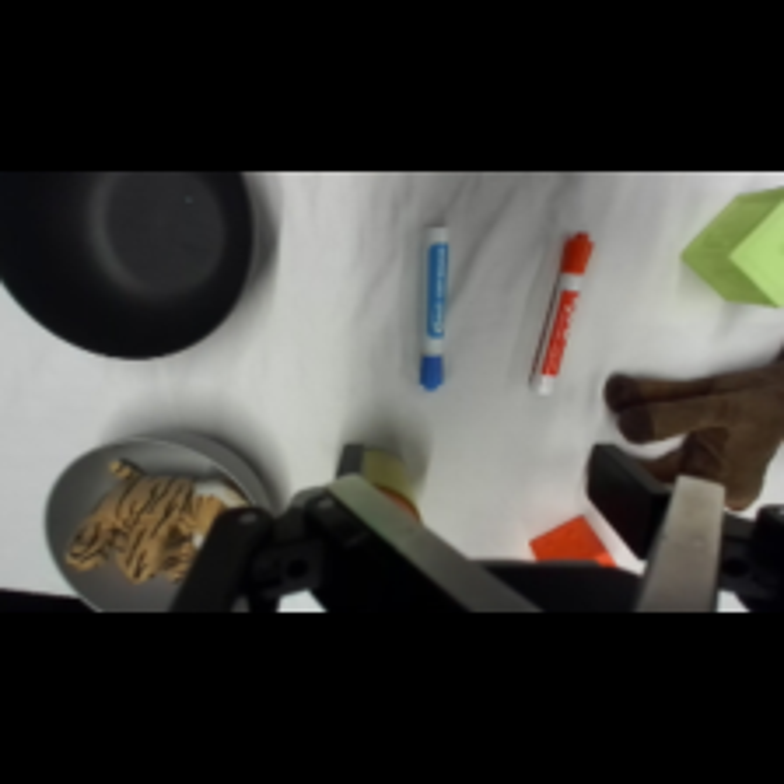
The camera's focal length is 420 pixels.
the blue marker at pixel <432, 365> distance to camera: 0.326 m
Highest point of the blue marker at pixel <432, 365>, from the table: 0.015 m
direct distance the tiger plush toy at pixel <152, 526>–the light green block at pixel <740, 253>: 0.450 m
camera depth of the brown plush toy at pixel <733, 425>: 0.299 m
